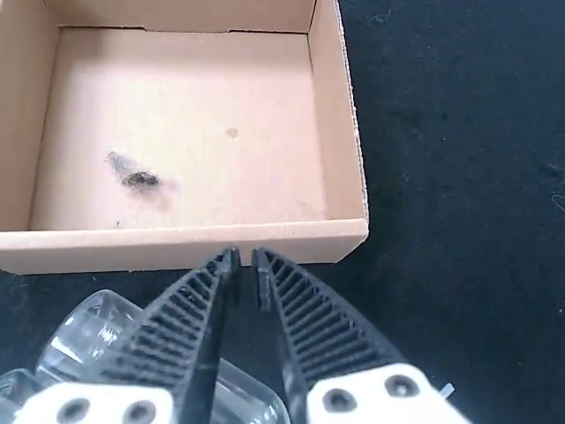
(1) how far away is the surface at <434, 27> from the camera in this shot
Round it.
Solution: 26cm
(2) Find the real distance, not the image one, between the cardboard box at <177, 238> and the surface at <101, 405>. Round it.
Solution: 7cm
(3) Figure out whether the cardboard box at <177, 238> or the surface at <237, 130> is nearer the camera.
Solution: The cardboard box at <177, 238>
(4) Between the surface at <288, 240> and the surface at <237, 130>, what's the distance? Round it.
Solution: 9cm
